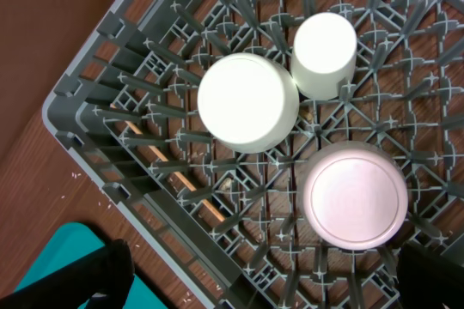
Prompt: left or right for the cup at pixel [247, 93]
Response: Easy: left.

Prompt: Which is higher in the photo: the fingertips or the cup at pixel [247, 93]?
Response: In the photo, the cup at pixel [247, 93] appears higher than the fingertips.

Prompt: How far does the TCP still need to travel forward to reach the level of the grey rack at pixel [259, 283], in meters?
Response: Around 0.196 meters to go.

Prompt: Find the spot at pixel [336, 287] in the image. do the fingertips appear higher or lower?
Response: In the image, the fingertips appear higher than the spot at pixel [336, 287].

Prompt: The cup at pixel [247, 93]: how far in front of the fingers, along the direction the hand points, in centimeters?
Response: About 22.3 centimeters.

